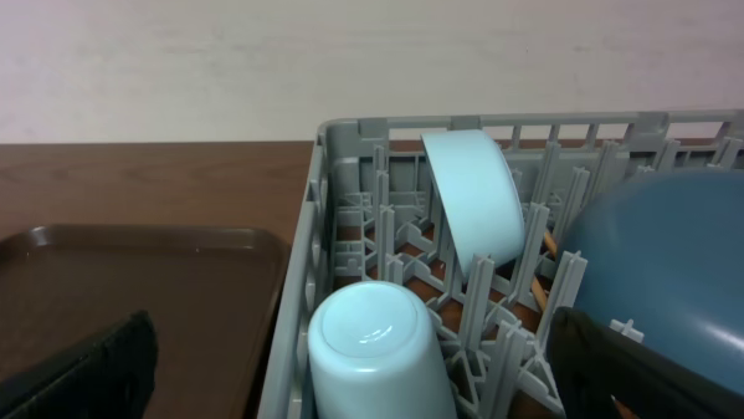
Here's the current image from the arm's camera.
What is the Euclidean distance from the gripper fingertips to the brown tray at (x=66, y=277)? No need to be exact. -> 37 cm
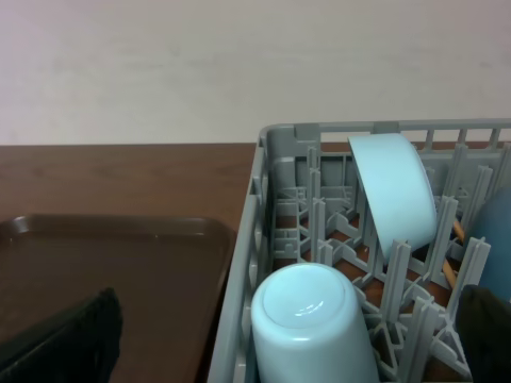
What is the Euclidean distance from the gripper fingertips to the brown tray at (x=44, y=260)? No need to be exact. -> 37 cm
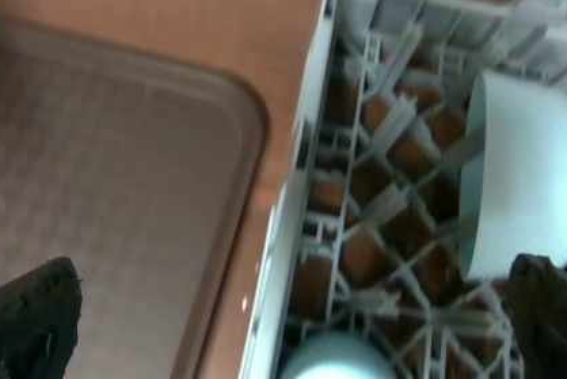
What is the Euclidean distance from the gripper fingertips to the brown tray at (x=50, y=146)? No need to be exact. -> 28 cm
